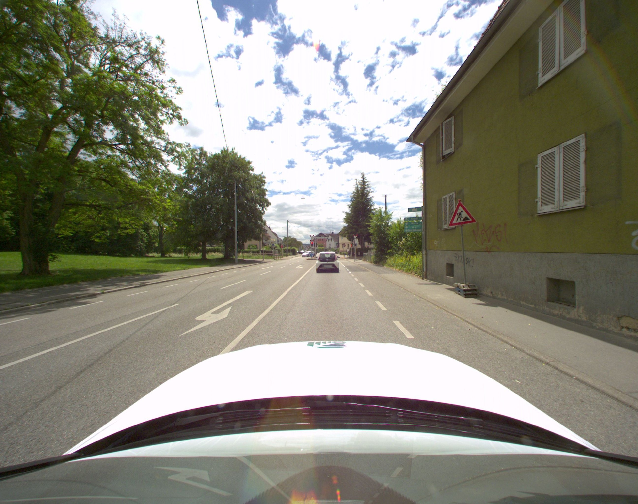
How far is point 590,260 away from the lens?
14.0 feet

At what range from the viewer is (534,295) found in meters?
5.49

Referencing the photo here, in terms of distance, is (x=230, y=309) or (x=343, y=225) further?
(x=343, y=225)

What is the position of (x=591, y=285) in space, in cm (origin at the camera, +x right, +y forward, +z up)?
(481, 429, -61)

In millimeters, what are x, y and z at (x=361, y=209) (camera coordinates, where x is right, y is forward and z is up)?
(8240, 51999, 8752)

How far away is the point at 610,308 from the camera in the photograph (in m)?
4.00

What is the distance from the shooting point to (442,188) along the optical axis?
976 centimetres

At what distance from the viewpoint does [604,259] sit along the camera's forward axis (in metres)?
4.06

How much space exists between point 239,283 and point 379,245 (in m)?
16.4

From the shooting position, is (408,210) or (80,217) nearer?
(408,210)

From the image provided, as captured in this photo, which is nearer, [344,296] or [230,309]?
[230,309]

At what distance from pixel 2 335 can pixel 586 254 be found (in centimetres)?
1119

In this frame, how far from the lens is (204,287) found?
10578 millimetres

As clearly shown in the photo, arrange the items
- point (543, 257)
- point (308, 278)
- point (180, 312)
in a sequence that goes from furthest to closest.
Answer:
point (308, 278), point (180, 312), point (543, 257)

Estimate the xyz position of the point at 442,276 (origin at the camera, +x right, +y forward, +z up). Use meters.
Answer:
(4.95, 9.91, -1.08)

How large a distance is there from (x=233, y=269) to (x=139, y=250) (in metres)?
30.2

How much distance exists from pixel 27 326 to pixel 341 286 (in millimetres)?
8702

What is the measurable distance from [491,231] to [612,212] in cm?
296

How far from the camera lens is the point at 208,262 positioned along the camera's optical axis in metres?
27.2

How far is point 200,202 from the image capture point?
2886 centimetres

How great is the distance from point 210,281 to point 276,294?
6.33m

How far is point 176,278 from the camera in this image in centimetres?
1437

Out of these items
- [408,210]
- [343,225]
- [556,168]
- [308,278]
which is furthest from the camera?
[343,225]
